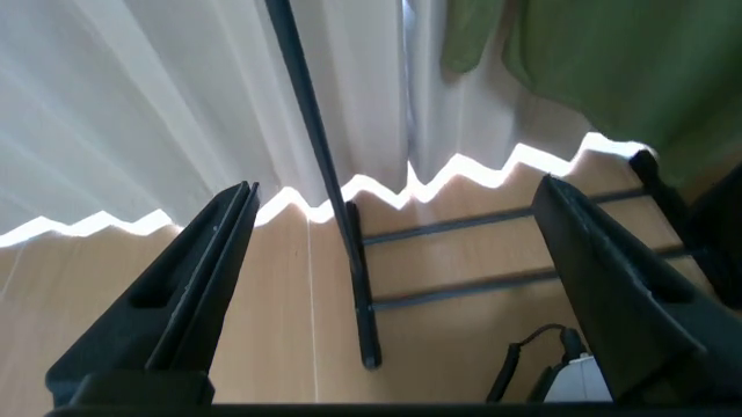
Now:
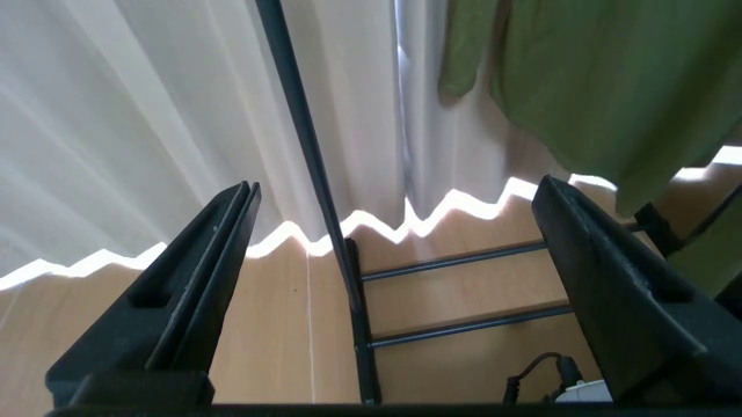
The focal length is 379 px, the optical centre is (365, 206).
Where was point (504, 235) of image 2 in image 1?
[508, 199]
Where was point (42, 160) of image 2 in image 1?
[32, 120]
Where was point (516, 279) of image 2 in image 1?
[518, 245]
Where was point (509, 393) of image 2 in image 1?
[510, 360]
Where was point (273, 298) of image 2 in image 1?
[274, 262]
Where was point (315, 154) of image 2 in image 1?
[316, 115]
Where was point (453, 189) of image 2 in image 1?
[458, 154]
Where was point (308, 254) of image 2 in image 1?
[309, 219]
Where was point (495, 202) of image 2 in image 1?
[501, 168]
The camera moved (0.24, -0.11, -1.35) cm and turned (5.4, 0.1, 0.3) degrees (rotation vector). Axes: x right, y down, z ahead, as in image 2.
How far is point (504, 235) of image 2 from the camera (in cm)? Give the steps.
In image 1: (508, 199)
Lens distortion: small
With the camera's turn undone = (508, 199) rotated by (-5.4, -0.1, -0.3) degrees = (508, 234)
Shift in x = 508 − 504 = 4 px, too small to triangulate
Depth ≈ 95.7 cm
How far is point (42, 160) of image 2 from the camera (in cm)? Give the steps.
In image 1: (32, 120)
Lens distortion: small
With the camera's turn undone = (32, 120) rotated by (-5.4, -0.1, -0.3) degrees = (36, 158)
Shift in x = 36 − 42 = -6 px, too small to triangulate
Depth ≈ 70.5 cm
